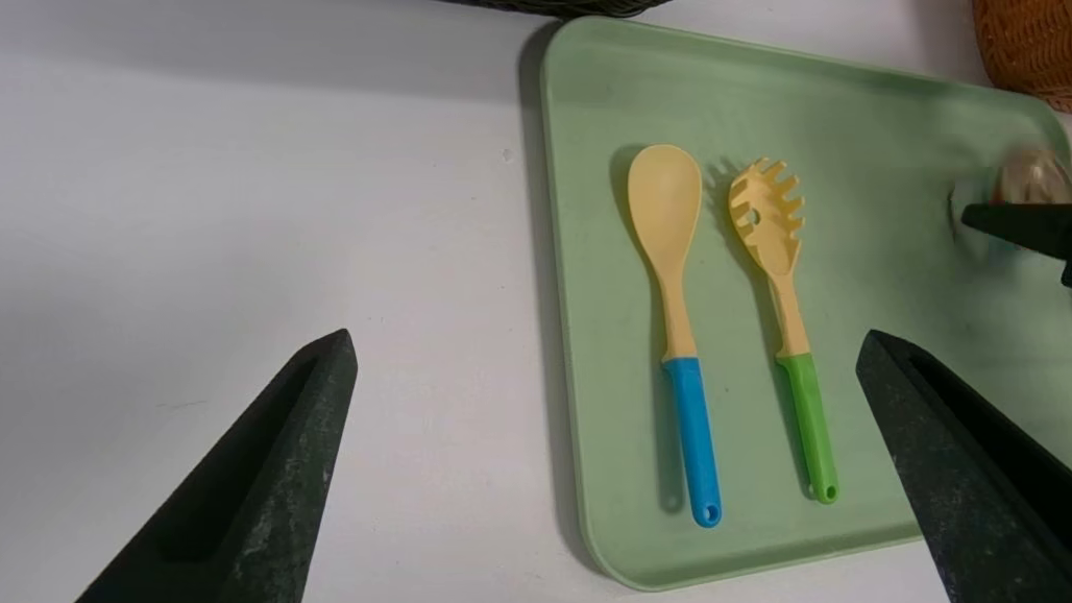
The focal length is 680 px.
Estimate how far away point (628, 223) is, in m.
0.323
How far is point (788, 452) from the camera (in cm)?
34.1
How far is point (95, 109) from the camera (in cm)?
25.1
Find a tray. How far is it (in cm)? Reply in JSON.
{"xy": [876, 131], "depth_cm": 39.3}
